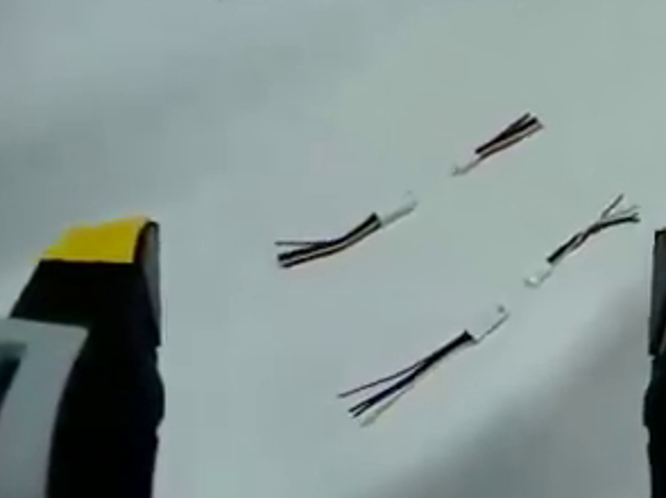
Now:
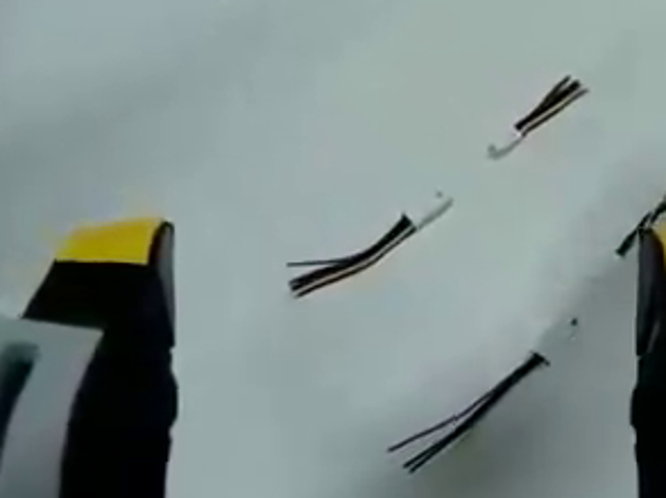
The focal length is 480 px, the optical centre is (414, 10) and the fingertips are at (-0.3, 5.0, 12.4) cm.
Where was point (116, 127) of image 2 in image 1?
[137, 127]
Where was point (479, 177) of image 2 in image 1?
[441, 188]
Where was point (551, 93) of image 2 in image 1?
[511, 126]
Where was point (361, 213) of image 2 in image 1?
[341, 207]
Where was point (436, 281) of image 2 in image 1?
[395, 270]
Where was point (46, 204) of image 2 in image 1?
[63, 188]
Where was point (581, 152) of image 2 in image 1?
[533, 176]
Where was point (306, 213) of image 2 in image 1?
[297, 205]
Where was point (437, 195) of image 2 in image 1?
[406, 195]
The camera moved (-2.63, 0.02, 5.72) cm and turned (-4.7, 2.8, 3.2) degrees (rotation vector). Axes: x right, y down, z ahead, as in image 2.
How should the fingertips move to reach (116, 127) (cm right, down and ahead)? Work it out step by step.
In image 1: (137, 127)
Lens distortion: too large to triangulate
Depth ≈ 25.9 cm
Right of the camera ≈ -19.2 cm
Down from the camera ≈ 7.5 cm
From the fingertips = (right, down, depth) - fingertips = (-19.2, 7.5, 25.9) - (-0.3, 5.0, 12.4) = (-18.9, 2.5, 13.5) cm
Between the fingers? no
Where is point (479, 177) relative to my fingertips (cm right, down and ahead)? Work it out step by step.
In image 1: (441, 188)
Lens distortion: small
Without the rotation = (441, 188) rotated by (4.7, -2.8, -3.2) degrees = (426, 143)
Shift in x = 426 - 479 = -53 px
Pixels from centre = 426 - 414 = 12 px
Depth = (focal length * move right - pixels from centre * move ahead) / shift = (480 * (-2.63) - 12 * 5.72) / (-53) = (-1262.4 - 68.64) / (-53) = -1331.04 / (-53) = 25.1 cm
Right of the camera ≈ 3.5 cm
Down from the camera ≈ 9.2 cm
From the fingertips = (right, down, depth) - fingertips = (3.5, 9.2, 25.1) - (-0.3, 5.0, 12.4) = (3.8, 4.2, 12.7) cm
Between the fingers? no
